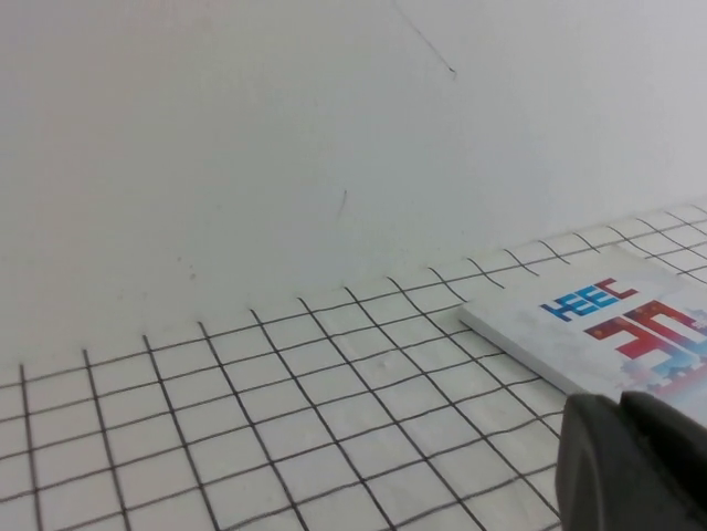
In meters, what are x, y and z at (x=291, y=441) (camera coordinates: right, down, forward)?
(-0.042, 0.121, 0.483)

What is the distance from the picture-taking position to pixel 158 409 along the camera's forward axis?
20.37 inches

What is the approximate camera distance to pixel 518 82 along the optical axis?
652mm

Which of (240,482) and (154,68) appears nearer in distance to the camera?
(240,482)

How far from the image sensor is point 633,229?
0.793 meters

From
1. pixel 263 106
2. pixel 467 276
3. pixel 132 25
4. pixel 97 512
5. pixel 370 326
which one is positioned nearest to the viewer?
pixel 97 512

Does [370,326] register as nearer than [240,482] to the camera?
No

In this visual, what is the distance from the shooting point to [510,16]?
614 mm

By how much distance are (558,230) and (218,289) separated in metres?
0.401

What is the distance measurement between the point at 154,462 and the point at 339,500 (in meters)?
0.134

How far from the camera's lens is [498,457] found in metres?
0.468

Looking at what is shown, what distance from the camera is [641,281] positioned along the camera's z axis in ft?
2.176

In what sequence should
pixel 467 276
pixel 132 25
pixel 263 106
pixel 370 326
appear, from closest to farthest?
pixel 132 25 → pixel 263 106 → pixel 370 326 → pixel 467 276

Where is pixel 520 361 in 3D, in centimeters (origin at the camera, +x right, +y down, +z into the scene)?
(14.5, 7.3, 56.5)

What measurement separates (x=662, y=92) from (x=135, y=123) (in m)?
0.564

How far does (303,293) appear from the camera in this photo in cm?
66.0

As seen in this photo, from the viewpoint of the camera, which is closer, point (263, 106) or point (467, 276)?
point (263, 106)

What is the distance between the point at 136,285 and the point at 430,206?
0.295 metres

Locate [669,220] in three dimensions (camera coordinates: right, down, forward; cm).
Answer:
(38.8, -6.5, 81.4)

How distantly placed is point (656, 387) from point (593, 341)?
70 millimetres

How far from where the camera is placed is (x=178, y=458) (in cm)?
47.0

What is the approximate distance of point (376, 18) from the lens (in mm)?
562

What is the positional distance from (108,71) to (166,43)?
0.154 ft
